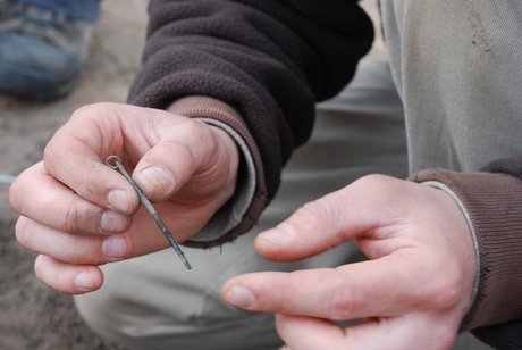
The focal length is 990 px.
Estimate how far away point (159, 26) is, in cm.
61.8
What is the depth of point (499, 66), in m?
0.499
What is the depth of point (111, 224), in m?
0.438
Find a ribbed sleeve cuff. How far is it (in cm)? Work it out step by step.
Pixel: (246, 178)
Opposite edges: (216, 99), (238, 235)
Size in the image = √((238 − 216)² + (235 − 99)²) = 138 px
Actual size ≈ 7.4 cm
Distance from the camera = focal length × actual size / size in the image = 990 × 7.4 / 138 = 53.1 cm
